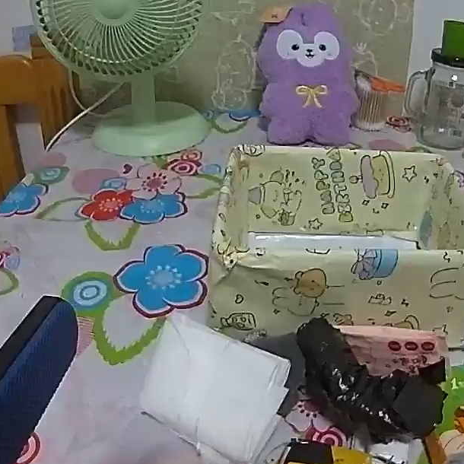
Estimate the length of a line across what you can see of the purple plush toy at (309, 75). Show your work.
Actual size ~ 13.7 cm
Edge pixels: (262, 80), (355, 71)
Size in the image = sqrt((355 - 262)**2 + (80 - 71)**2) = 93 px
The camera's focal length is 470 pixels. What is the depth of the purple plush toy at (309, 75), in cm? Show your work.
Distance = focal length * actual size / size in the image = 470 * 13.7 / 93 = 69.2 cm
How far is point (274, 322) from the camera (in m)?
0.303
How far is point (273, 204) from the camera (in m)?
0.429
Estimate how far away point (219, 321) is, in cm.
30.4
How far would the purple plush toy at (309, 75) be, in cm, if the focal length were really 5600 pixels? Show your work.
Distance = focal length * actual size / size in the image = 5600 * 13.7 / 93 = 824.9 cm
